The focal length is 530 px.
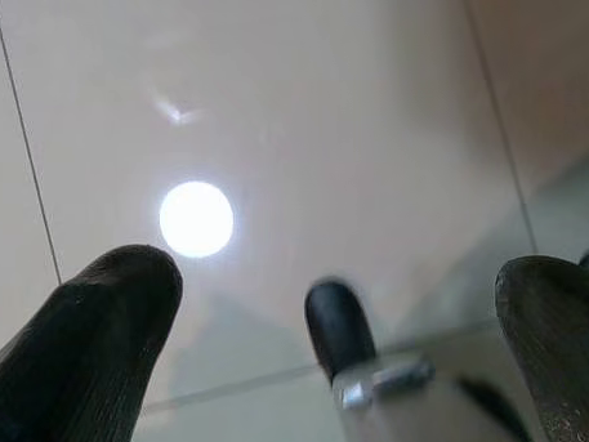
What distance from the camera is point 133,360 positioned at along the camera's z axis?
0.258 feet

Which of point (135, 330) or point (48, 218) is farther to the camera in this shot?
point (48, 218)

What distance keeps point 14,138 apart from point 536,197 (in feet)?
2.15

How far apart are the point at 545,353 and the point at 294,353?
57.7 centimetres

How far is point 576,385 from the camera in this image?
77 mm

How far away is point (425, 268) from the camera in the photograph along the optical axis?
0.64m

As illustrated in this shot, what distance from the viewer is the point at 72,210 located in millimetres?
656

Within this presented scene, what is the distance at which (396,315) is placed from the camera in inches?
25.16

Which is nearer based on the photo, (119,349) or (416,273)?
(119,349)

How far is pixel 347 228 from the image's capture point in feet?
2.08

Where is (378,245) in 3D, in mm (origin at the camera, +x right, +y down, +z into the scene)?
(101, 30, 635)

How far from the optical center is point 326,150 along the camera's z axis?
0.64 metres

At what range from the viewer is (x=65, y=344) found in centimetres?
6.7

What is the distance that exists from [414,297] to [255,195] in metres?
0.23

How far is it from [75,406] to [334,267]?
580 mm

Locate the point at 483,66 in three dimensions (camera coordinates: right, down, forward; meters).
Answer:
(0.234, -0.191, 0.647)

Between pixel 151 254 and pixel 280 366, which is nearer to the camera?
pixel 151 254

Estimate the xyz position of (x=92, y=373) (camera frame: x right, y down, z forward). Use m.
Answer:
(-0.026, 0.019, 0.067)

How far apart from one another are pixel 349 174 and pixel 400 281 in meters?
0.14

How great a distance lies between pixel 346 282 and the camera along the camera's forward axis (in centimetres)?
63.8

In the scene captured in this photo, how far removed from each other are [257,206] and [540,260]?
1.819 feet
